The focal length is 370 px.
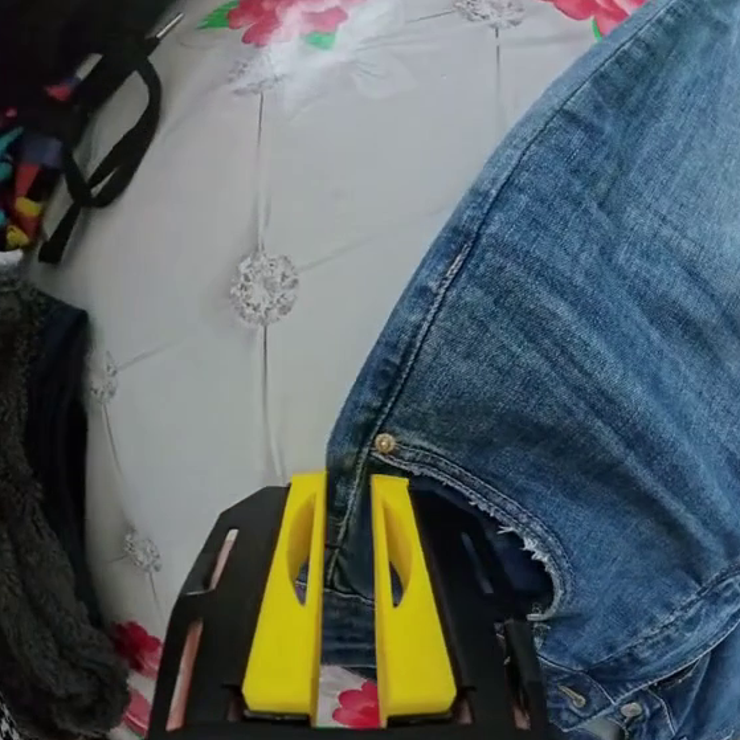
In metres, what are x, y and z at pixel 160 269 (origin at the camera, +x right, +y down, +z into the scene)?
(-0.145, -0.079, 0.242)

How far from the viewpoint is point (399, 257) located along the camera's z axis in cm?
21.9

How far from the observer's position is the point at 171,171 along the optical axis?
0.24 metres

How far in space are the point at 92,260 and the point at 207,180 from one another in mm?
114

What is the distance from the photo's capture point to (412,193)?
215mm

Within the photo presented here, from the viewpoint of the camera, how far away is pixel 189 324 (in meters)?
0.24

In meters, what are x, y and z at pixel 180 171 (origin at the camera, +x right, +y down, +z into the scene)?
(-0.130, -0.150, 0.236)

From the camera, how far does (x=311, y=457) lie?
0.23 meters

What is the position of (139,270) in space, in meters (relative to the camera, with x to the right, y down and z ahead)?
(-0.164, -0.081, 0.243)

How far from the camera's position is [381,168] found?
0.712ft

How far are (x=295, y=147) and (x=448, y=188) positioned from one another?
9.9 centimetres

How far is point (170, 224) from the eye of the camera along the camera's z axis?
0.24 meters

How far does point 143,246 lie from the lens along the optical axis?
0.24 m

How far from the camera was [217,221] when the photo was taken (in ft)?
0.77

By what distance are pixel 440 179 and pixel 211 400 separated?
202 millimetres
